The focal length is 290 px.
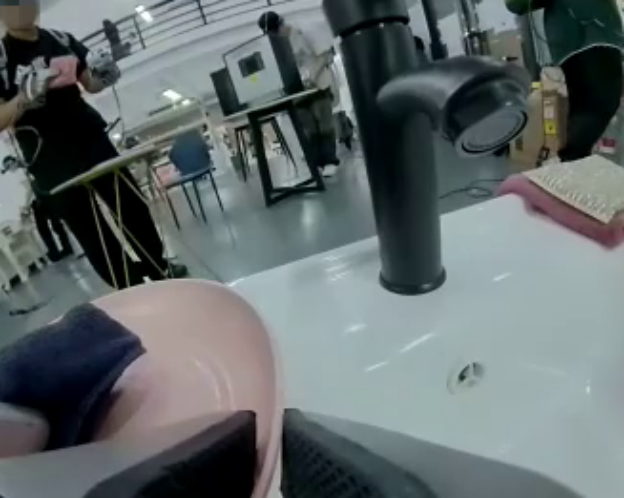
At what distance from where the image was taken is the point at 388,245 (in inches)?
7.11

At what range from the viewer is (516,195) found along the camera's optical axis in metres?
0.259

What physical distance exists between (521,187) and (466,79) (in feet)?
0.805

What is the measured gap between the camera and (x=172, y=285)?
17.9cm

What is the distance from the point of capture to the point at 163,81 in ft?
12.895

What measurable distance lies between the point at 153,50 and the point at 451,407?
5644mm

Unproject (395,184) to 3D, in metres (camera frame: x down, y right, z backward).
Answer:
(-0.036, 0.046, -0.158)

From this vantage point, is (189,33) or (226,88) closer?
(226,88)

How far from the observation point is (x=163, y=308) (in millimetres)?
177

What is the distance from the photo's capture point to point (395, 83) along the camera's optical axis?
0.110 metres

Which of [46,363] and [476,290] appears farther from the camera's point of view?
[476,290]

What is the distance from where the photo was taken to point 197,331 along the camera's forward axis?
0.161m

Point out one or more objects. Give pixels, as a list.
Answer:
- tap (403,63)
- sponge (598,195)

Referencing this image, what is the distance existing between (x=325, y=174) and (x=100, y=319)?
260.2cm

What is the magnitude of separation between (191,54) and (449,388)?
535.3 centimetres

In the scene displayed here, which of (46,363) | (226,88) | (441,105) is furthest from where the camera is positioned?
(226,88)

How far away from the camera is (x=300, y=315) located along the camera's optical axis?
0.189 meters

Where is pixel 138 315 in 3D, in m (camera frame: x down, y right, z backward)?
(0.045, -0.119, -0.173)
